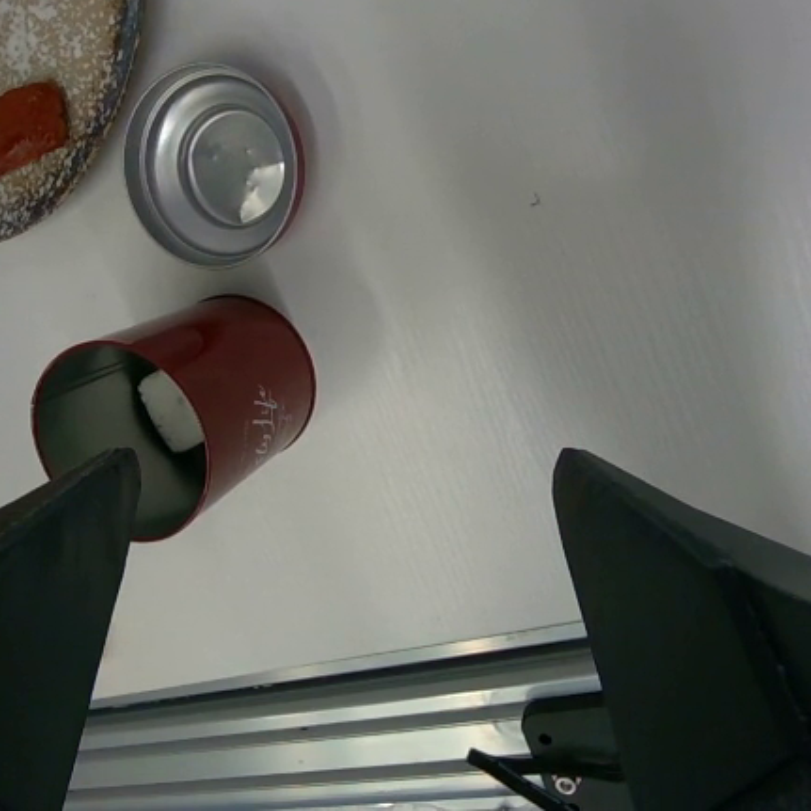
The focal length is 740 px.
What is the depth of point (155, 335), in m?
0.292
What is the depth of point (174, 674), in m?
0.447
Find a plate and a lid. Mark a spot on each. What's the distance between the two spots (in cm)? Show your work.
Plate: pixel (49, 6), depth ≈ 35.0 cm
Lid: pixel (213, 166), depth ≈ 34.9 cm
Offset in the image plane ≈ 11.1 cm
Depth offset = 35.0 - 34.9 = 0.1 cm
Total distance = √(offset in the image plane² + depth offset²) = √(11.1² + 0.1²) = 11.1 cm
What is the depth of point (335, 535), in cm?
37.9
